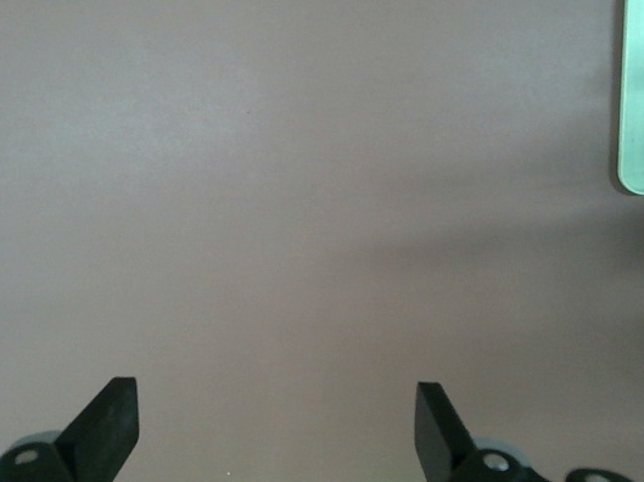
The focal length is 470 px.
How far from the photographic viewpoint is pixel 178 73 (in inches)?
22.55

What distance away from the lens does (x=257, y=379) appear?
25.91 inches

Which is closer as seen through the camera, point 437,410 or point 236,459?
point 437,410

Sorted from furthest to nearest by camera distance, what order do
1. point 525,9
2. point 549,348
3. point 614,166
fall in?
point 549,348
point 614,166
point 525,9

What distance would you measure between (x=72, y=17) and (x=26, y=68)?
87mm

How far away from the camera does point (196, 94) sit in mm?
578

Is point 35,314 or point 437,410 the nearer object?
point 437,410

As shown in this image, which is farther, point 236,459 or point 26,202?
point 236,459

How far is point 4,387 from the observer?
0.652m

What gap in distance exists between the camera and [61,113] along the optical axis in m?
0.579

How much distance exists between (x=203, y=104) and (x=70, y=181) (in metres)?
0.203

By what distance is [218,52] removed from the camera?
56.9 cm

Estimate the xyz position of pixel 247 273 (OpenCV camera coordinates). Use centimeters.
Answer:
(-9.9, 4.3, 62.7)

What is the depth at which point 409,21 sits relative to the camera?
568 mm

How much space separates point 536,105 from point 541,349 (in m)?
0.329

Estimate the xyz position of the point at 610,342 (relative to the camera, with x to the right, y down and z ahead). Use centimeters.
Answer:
(39.7, 14.0, 66.0)

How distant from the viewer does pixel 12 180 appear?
1.947ft

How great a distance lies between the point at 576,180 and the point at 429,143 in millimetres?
199

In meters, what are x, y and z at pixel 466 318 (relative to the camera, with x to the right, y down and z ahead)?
(0.196, 0.105, 0.648)

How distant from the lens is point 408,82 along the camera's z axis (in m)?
0.582

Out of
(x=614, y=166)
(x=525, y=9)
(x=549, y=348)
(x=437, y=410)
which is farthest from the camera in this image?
(x=549, y=348)

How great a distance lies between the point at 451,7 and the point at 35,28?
0.507 metres

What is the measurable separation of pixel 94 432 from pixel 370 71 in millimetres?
539
